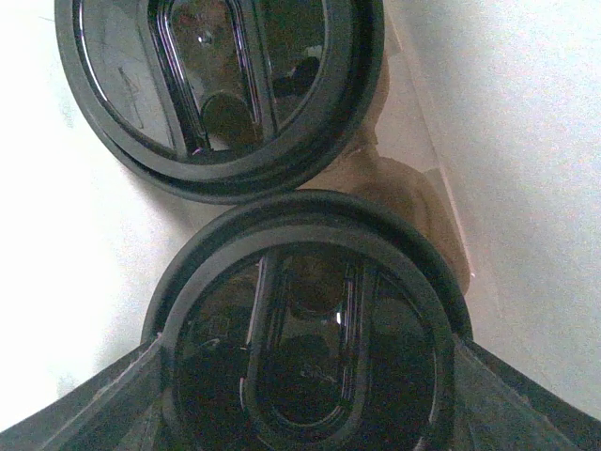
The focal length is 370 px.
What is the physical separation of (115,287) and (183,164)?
0.09m

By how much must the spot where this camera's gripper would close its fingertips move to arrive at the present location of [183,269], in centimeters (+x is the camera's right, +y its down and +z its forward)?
(-3.4, -2.2, 0.5)

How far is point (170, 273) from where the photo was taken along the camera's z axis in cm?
10.0

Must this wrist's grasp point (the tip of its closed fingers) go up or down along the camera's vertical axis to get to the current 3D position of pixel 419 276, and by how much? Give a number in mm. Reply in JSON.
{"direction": "up", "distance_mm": 21}

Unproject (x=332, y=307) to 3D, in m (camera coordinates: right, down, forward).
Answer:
(0.009, 0.021, 0.094)

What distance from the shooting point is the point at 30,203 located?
0.492 ft

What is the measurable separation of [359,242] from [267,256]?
2.3 cm

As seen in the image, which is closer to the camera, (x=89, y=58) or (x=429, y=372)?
(x=429, y=372)

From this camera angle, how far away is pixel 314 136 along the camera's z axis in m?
0.11

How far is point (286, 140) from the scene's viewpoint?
0.10 m

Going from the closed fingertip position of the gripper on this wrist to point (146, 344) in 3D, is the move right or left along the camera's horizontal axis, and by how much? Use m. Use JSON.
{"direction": "left", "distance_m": 0.039}

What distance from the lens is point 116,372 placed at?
0.244ft

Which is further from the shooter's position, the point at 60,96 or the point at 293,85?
the point at 60,96

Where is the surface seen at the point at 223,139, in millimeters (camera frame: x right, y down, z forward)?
(-23, -27, 113)

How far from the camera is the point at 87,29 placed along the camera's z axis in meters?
0.11

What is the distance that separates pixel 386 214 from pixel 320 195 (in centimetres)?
1.9

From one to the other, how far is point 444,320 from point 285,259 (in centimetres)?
4.2

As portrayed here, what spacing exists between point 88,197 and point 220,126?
0.296 feet

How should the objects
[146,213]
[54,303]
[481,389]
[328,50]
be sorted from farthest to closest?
1. [146,213]
2. [54,303]
3. [328,50]
4. [481,389]

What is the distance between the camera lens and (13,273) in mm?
144

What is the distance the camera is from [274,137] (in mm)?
105

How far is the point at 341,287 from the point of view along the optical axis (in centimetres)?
9.4

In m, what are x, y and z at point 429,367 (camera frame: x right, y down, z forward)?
(0.033, 0.035, 0.090)

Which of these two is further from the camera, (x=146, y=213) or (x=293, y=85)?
(x=146, y=213)

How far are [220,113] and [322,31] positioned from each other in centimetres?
3.8

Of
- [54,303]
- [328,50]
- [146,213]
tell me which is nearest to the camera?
[328,50]

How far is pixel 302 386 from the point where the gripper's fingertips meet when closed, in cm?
0.8
